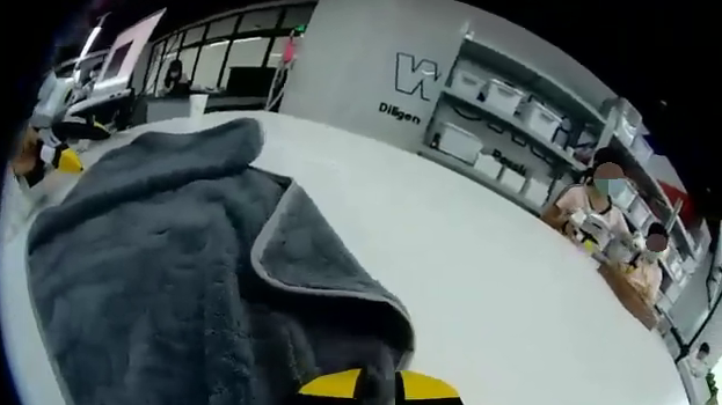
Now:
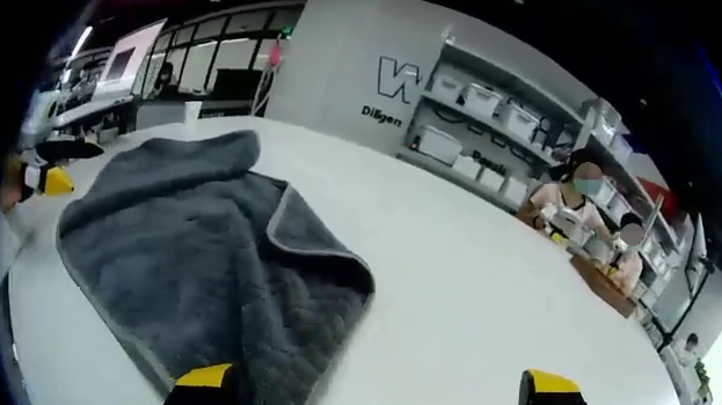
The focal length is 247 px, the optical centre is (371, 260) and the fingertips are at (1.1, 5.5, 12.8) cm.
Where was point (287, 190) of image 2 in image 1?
[291, 188]
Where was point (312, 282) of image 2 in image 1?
[319, 335]
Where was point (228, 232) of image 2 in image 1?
[203, 252]
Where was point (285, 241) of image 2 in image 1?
[277, 269]
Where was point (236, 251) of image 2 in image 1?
[208, 287]
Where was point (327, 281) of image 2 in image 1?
[343, 334]
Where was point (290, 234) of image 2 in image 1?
[287, 254]
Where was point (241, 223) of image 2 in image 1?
[224, 237]
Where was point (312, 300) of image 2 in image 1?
[319, 369]
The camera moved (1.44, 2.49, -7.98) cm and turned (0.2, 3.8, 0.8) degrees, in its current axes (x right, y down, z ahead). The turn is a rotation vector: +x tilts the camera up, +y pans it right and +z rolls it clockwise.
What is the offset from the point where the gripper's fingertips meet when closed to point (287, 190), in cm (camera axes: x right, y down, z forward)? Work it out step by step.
In image 1: (291, 188)
Lens distortion: small
Without the rotation = (291, 188) rotated by (-0.2, -3.8, -0.8) degrees = (272, 188)
Disparity in x = 272 - 287 = -15 px
Pixels from centre = 272 - 371 = -99 px
Depth = (focal length * move right - pixels from centre * move ahead) / disparity = (247 * 1.44 - (-99) * (-7.98)) / (-15) = (355.68 - 790.02) / (-15) = -434.34 / (-15) = 29.0 cm
Right of the camera ≈ -10.5 cm
Down from the camera ≈ -8.9 cm
From the fingertips = (right, down, depth) - fingertips = (-10.5, -8.9, 29.0) - (1.1, 5.5, 12.8) = (-11.6, -14.4, 16.2) cm
Is that point where the fingertips would close? no
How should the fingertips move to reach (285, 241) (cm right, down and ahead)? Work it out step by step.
In image 1: (277, 269)
Lens distortion: small
Without the rotation = (277, 269) rotated by (-0.2, -3.8, -0.8) degrees = (258, 272)
Disparity in y = 272 - 241 = 31 px
Pixels from centre = 272 - 260 = 12 px
Depth = (focal length * move down - pixels from centre * move ahead) / disparity = (247 * 2.49 - 12 * (-7.98)) / 31 = (615.03 - (-95.76)) / 31 = 710.79 / 31 = 22.9 cm
Right of the camera ≈ -8.4 cm
Down from the camera ≈ -1.9 cm
From the fingertips = (right, down, depth) - fingertips = (-8.4, -1.9, 22.9) - (1.1, 5.5, 12.8) = (-9.5, -7.4, 10.1) cm
Is that point where the fingertips would close? no
